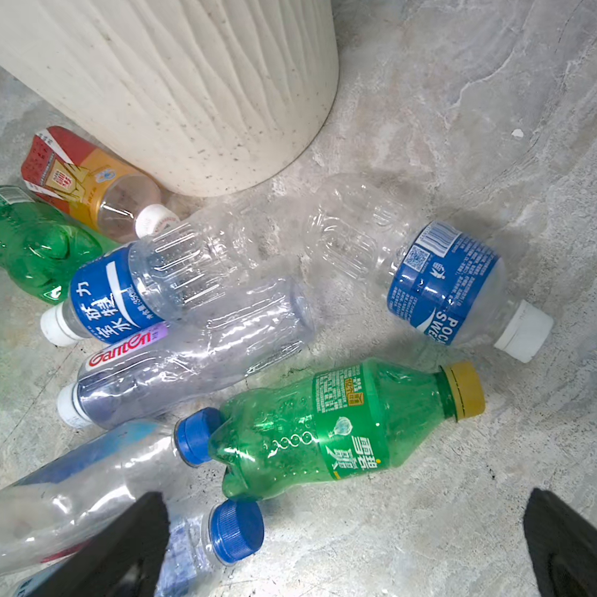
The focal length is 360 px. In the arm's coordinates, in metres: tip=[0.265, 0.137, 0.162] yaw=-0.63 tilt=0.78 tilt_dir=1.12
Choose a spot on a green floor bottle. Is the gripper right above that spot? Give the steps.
Green floor bottle: at (331, 427)
Going straight down, the gripper lands at: (375, 466)
Offset right in the picture ≈ -0.021 m
Offset up in the picture ≈ 0.019 m
Picture right, in the arm's axes = (cos(yaw), sin(yaw)) = (cos(-0.63), sin(-0.63)) = (0.808, -0.589)
Picture up, in the arm's axes = (-sin(yaw), cos(yaw)) = (0.589, 0.808)
Move = offset right · picture right + offset up · picture up = -0.021 · (0.808, -0.589) + 0.019 · (0.589, 0.808) = (-0.006, 0.028) m
Target = tip + move = (0.265, 0.137) + (-0.006, 0.028) = (0.259, 0.165) m
Distance to move = √((-0.006)² + 0.028²) = 0.029 m
Lined up (within 0.02 m)? 0.029 ≥ 0.02, so no
